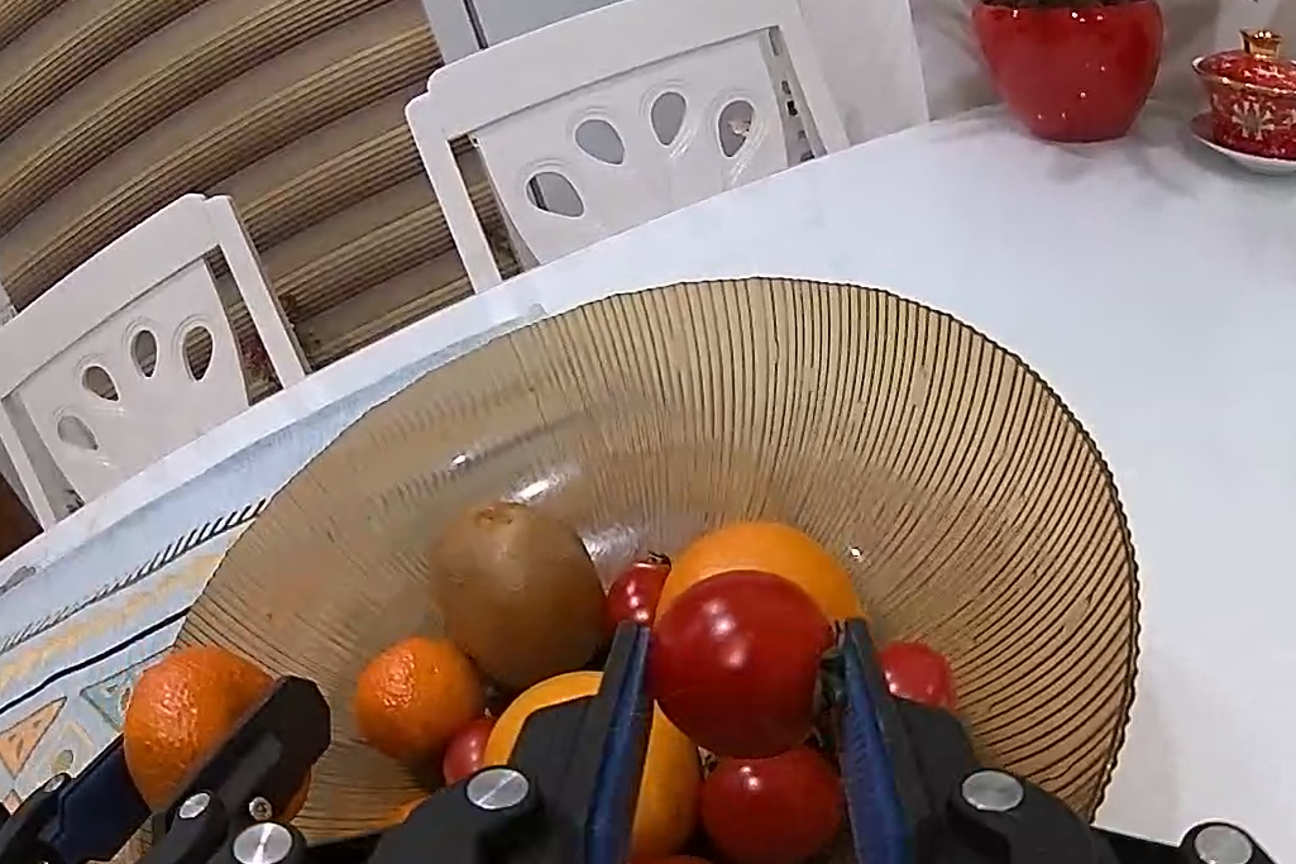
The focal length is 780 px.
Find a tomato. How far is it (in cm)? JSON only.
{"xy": [742, 644], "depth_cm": 10.6}
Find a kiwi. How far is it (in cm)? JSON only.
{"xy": [517, 587], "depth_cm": 21.7}
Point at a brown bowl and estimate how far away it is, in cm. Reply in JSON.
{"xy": [855, 415], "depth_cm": 24.2}
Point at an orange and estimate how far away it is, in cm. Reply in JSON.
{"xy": [419, 690], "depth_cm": 20.4}
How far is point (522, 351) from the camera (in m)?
0.28
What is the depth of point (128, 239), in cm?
55.6
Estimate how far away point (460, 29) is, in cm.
92.7
